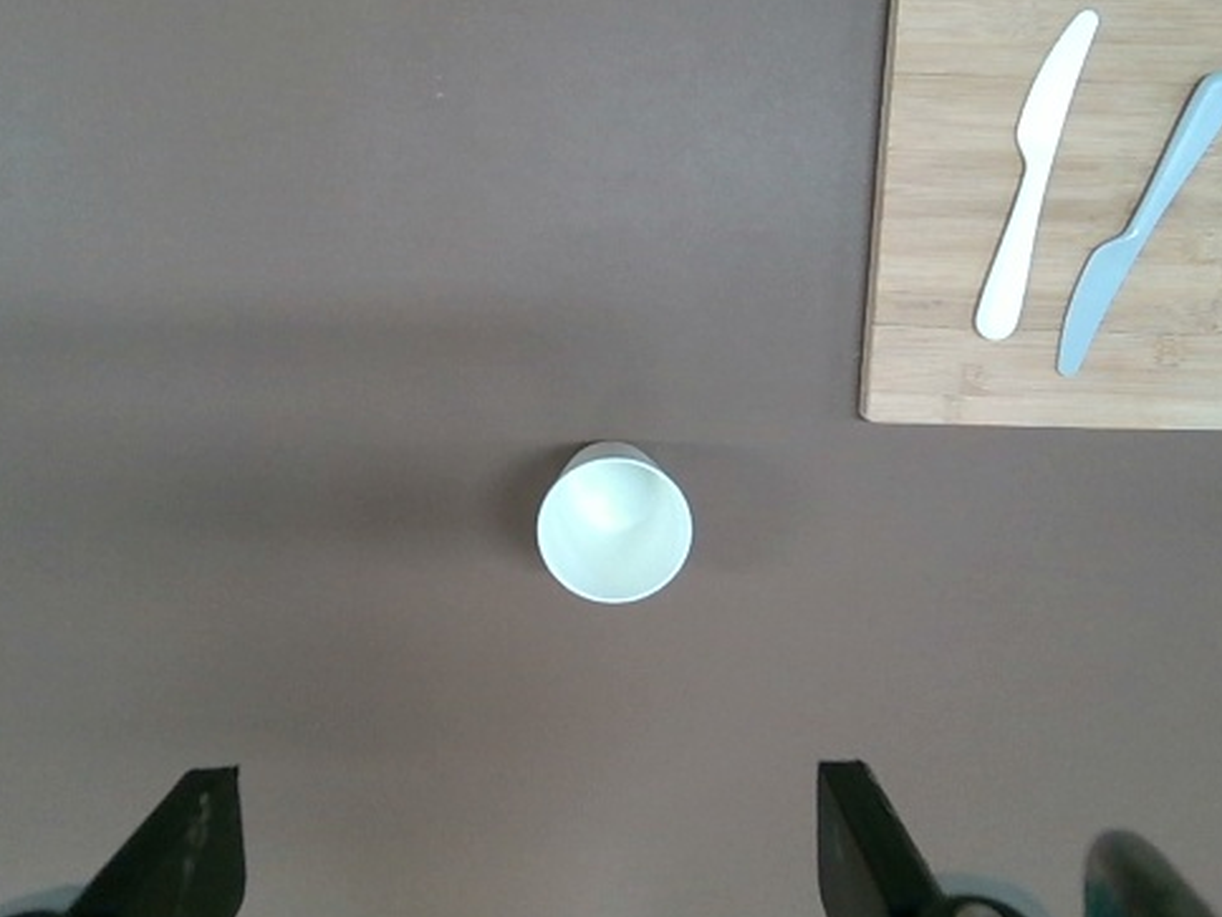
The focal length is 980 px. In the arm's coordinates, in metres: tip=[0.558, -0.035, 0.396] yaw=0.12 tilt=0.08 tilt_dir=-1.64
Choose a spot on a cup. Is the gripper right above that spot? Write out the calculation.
Cup: pixel (614, 519)
Where the gripper would land: (578, 391)
Error right in the picture ≈ 0.020 m
Error up in the picture ≈ -0.072 m
Picture right, in the arm's axes = (cos(yaw), sin(yaw)) = (cos(0.12), sin(0.12)) = (0.993, 0.120)
Picture up, in the arm's axes = (-sin(yaw), cos(yaw)) = (-0.120, 0.993)
Move = error right × picture right + error up × picture up = 0.020 × (0.993, 0.120) + (-0.072) × (-0.120, 0.993) = (0.028, -0.069) m
New position = tip + move = (0.558, -0.035) + (0.028, -0.069) = (0.586, -0.104) m
Distance to move = √(0.028² + (-0.069)²) = 0.074 m
Lined up (within 0.02 m)? 0.074 ≥ 0.02, so no
